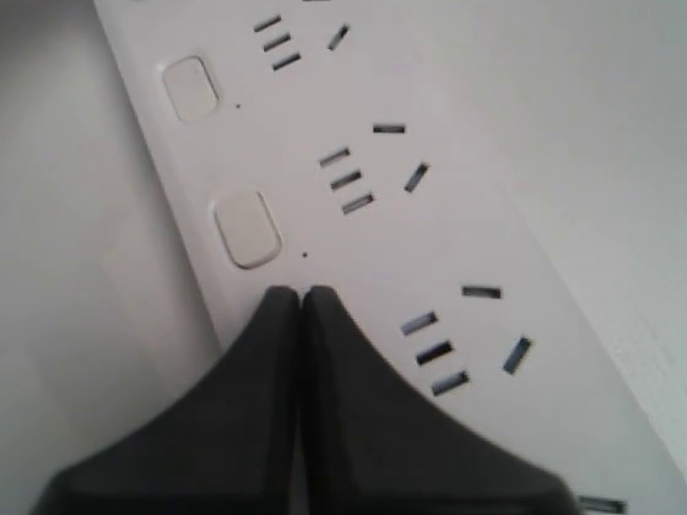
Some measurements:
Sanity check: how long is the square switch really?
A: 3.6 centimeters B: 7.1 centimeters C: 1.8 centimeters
C
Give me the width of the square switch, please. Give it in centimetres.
1.2 centimeters.
